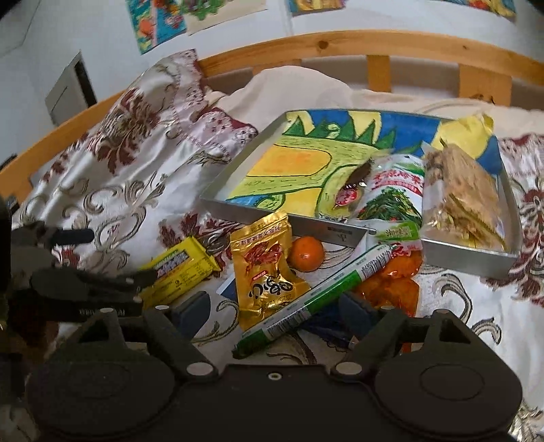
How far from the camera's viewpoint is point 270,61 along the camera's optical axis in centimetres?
46.6

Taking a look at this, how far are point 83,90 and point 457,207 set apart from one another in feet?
4.726

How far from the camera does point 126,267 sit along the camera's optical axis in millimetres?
246

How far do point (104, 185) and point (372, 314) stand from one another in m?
0.431

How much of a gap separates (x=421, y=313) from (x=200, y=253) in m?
0.221

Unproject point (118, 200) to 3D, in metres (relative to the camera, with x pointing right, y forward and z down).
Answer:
(-0.258, 0.360, -0.057)

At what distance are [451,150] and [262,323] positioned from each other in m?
0.240

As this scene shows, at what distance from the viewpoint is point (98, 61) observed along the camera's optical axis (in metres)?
0.708

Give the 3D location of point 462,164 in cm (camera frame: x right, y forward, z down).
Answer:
(18.2, 19.0, -6.8)

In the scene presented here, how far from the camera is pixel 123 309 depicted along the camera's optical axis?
0.148 metres

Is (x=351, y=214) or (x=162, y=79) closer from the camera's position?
(x=351, y=214)

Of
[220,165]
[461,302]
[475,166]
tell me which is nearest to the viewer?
[461,302]

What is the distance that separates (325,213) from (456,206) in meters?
0.141

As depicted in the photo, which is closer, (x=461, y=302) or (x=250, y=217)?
(x=461, y=302)

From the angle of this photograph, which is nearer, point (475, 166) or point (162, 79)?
point (475, 166)

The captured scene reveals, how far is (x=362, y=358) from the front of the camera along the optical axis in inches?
2.37

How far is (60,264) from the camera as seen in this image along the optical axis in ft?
0.850

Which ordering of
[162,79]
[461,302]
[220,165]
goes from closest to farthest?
1. [461,302]
2. [220,165]
3. [162,79]

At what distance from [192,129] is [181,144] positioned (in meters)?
0.035

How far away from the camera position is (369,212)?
237mm

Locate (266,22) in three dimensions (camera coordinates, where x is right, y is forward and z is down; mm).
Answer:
(-20, 447, -504)

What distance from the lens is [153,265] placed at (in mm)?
249

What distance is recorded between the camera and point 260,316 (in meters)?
0.193
